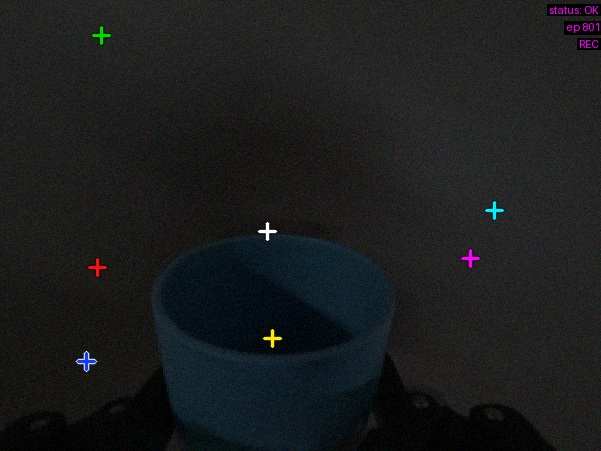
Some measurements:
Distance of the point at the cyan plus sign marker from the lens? 15.2 cm.
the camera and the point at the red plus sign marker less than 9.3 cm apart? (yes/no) No.
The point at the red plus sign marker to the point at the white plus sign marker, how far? 8.9 cm.
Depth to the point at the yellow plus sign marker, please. 15.6 cm.
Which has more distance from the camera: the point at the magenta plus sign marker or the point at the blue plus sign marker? The point at the blue plus sign marker.
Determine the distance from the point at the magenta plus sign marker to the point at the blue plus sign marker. 20.1 cm.
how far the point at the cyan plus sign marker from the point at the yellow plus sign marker 10.8 cm.
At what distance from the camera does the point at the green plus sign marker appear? 15.4 cm.
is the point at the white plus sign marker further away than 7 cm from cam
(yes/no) Yes.
